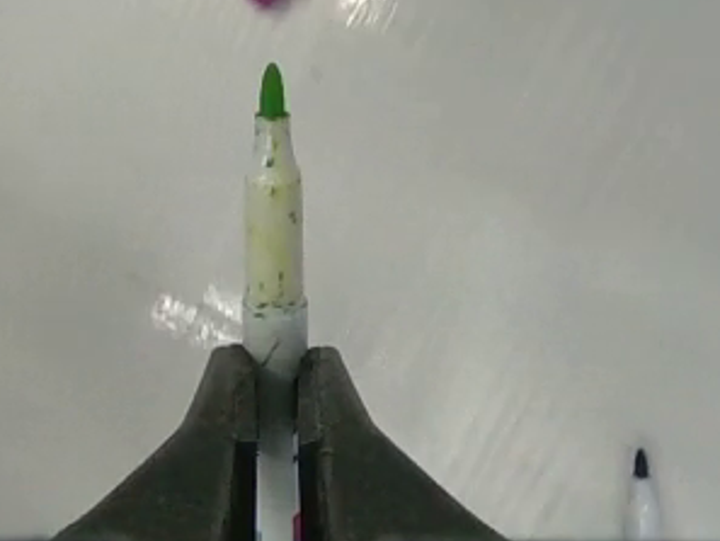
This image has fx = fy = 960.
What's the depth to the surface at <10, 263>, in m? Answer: 0.270
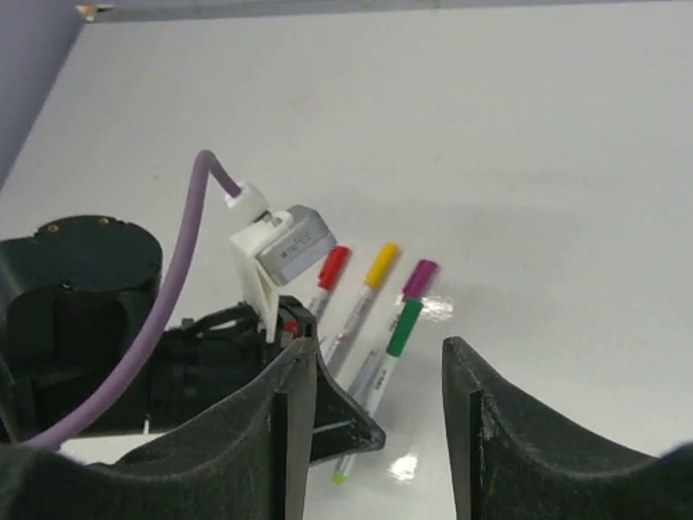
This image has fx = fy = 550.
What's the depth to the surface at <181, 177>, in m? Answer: 0.596
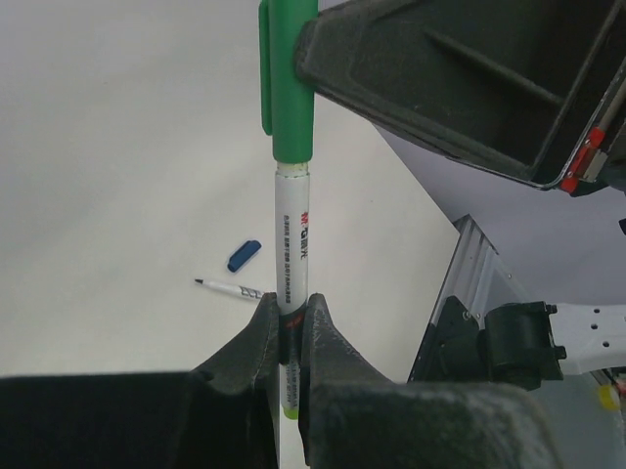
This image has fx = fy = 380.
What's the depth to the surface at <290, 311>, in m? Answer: 0.120
